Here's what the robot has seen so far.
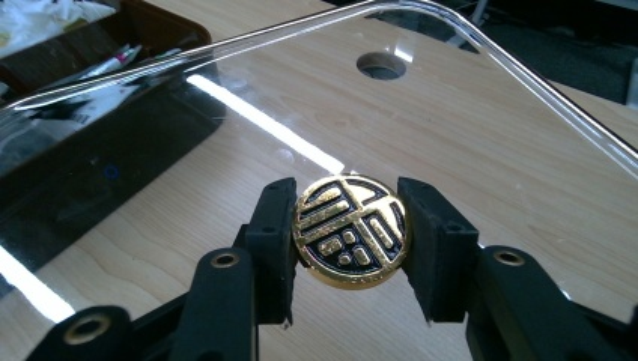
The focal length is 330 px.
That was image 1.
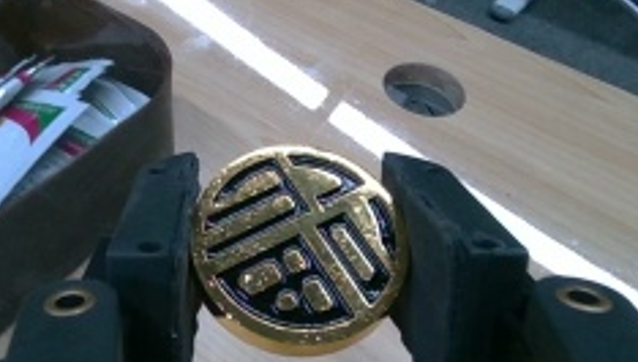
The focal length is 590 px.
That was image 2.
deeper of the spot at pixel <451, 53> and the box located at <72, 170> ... The spot at pixel <451, 53>
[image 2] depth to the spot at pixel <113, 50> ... 29.1 cm
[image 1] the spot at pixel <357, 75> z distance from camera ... 32.0 cm
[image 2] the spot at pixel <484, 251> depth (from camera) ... 7.4 cm
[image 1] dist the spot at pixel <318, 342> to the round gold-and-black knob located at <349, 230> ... 11.1 cm
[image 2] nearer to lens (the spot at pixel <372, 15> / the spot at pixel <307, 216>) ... The spot at pixel <307, 216>
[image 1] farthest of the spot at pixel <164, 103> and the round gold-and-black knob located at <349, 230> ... The spot at pixel <164, 103>
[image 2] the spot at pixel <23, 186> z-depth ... 22.3 cm
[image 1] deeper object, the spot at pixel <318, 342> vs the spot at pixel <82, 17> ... The spot at pixel <82, 17>
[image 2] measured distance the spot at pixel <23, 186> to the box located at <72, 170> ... 2.6 cm
